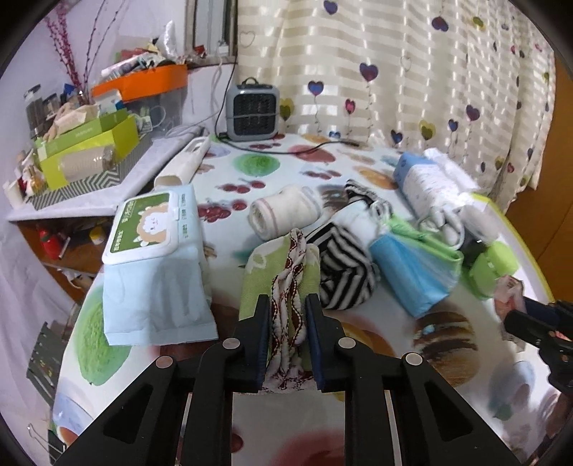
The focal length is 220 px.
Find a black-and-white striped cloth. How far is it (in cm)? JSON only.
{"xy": [349, 274], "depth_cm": 17.7}
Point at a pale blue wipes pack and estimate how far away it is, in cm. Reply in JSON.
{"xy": [156, 274], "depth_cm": 12.9}
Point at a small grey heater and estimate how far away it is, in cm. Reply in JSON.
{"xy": [251, 105], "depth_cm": 39.9}
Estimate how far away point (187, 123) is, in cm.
58.5
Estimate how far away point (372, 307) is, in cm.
18.7
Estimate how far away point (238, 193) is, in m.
0.300
